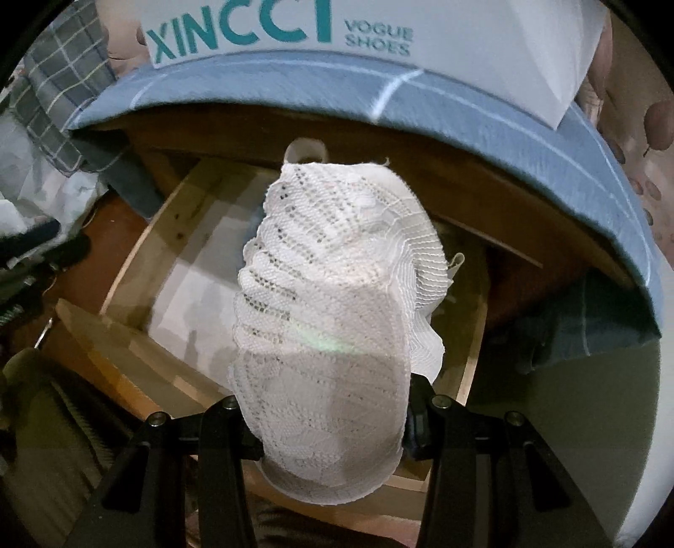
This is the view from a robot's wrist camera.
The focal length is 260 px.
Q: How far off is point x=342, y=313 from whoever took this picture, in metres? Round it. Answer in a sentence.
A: Point x=342, y=313 is at a depth of 0.07 metres.
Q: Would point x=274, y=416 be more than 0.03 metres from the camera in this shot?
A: yes
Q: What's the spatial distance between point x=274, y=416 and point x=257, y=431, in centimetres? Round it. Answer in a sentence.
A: Measured in 3D, the distance from point x=274, y=416 to point x=257, y=431 is 1 centimetre.
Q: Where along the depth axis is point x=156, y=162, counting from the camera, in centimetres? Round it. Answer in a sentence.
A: The camera sees point x=156, y=162 at a depth of 22 centimetres.
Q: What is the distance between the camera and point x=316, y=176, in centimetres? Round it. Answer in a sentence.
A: Point x=316, y=176 lies at roughly 7 centimetres from the camera.
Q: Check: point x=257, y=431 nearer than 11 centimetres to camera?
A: yes
